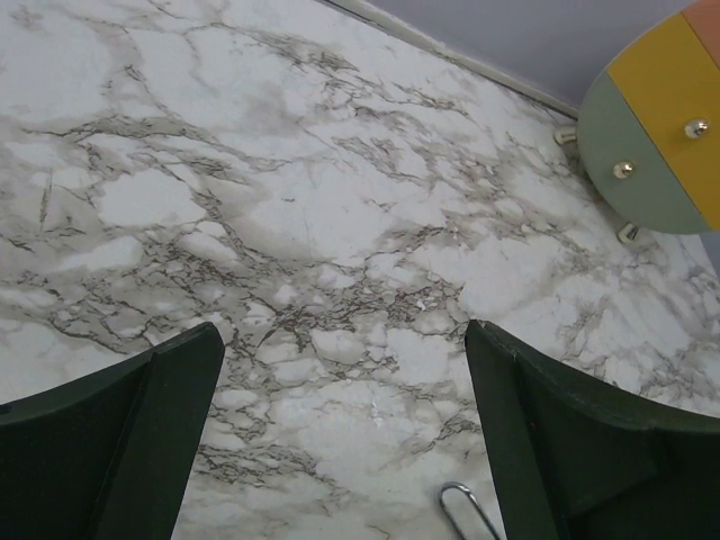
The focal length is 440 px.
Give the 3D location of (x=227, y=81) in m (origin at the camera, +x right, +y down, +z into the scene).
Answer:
(-0.101, -0.144, 0.326)

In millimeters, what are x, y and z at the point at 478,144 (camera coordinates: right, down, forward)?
(124, -142, 477)

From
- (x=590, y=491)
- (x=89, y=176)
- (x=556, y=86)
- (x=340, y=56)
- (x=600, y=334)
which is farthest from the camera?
(x=556, y=86)

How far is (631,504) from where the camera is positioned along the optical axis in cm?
6.3

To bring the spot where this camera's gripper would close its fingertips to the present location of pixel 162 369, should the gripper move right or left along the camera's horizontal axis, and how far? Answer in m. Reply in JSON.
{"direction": "left", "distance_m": 0.041}

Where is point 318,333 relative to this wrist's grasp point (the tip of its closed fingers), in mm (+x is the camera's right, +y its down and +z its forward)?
(-22, 19, 138)

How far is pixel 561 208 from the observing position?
0.520 metres

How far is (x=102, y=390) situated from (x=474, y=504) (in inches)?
11.13

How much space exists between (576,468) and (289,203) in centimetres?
26.8

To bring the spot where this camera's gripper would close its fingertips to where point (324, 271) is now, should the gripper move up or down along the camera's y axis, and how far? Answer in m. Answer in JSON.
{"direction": "up", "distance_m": 0.022}

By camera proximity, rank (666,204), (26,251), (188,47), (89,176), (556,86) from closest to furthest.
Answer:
(26,251) → (89,176) → (188,47) → (666,204) → (556,86)

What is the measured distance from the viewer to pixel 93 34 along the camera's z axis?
282mm

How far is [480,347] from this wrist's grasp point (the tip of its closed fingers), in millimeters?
45

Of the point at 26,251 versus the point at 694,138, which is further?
the point at 694,138

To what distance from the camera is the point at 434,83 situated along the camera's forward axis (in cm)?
47.7

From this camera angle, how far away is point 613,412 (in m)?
0.072

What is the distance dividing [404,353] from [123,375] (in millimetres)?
239

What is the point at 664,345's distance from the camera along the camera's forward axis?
0.528m

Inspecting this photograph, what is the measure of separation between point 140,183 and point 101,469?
8.61 inches

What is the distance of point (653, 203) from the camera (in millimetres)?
515

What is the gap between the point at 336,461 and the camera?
0.261 m

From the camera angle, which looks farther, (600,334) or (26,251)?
(600,334)

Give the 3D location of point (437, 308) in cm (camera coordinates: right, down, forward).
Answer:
(5.8, 2.6, 35.1)

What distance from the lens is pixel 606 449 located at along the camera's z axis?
0.218 feet

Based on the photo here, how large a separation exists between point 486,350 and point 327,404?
6.51 inches

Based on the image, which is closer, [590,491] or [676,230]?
[590,491]

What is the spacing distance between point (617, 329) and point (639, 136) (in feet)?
0.726
